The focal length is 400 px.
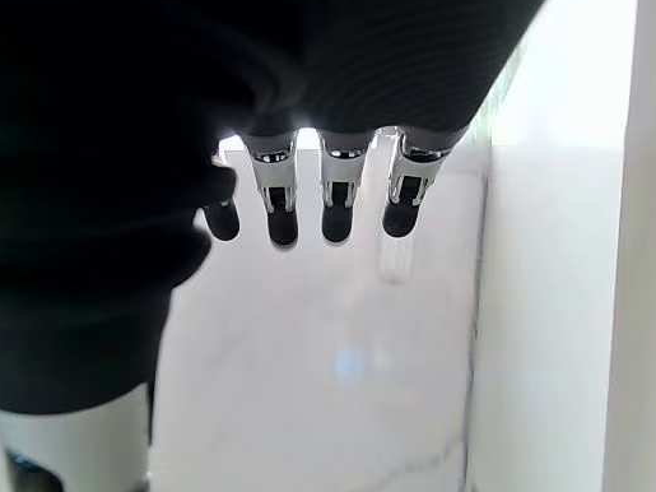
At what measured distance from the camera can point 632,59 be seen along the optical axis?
0.30 meters

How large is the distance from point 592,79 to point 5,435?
43.5cm

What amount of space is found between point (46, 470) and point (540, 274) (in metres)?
0.47

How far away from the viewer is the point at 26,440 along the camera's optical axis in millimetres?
60

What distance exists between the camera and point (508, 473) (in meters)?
0.49

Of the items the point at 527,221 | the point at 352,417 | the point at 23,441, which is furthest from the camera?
the point at 352,417

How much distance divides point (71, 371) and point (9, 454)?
2.3 cm

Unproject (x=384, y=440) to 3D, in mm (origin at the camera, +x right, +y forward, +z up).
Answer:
(111, 773, -389)

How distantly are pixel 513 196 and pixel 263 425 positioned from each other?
64.0 cm

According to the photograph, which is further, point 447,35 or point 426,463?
point 426,463

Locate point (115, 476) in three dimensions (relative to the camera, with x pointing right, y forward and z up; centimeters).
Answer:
(-4.0, 6.9, -4.3)

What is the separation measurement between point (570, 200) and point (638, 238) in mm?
108

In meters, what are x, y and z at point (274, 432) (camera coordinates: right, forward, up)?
(-0.114, 0.806, -0.396)

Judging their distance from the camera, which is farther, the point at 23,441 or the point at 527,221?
the point at 527,221

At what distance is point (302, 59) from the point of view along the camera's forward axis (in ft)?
0.24

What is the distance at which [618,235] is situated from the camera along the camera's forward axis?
28.6cm

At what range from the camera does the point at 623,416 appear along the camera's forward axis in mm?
264

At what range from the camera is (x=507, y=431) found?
0.51 metres

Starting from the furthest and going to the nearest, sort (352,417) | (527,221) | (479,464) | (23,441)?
(352,417), (479,464), (527,221), (23,441)

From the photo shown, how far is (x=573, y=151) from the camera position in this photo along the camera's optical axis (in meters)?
0.39

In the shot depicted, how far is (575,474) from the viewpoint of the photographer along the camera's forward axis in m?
0.31

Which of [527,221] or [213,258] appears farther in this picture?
[213,258]

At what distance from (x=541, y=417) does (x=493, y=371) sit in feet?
0.74
